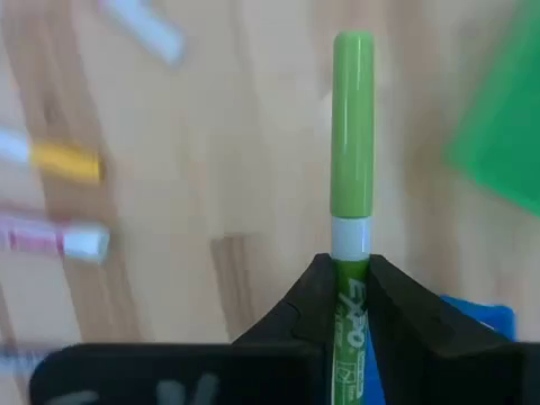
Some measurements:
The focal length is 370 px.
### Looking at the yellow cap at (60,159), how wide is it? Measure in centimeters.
around 1.9cm

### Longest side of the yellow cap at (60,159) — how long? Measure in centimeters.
around 3.9cm

